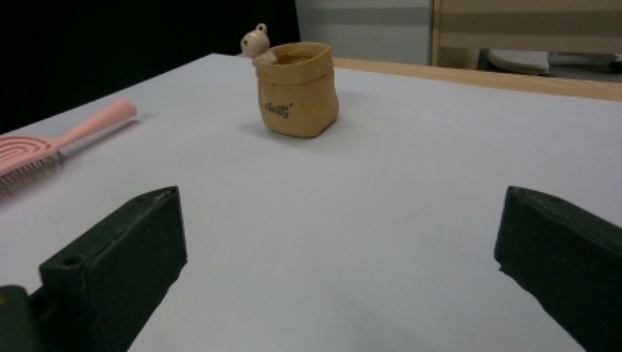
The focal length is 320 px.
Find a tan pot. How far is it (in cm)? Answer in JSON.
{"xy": [297, 88], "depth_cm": 29.4}
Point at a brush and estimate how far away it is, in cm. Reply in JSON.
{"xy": [44, 143], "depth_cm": 36.5}
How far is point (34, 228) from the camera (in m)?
0.278
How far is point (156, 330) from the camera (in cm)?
17.9
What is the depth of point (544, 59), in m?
1.574
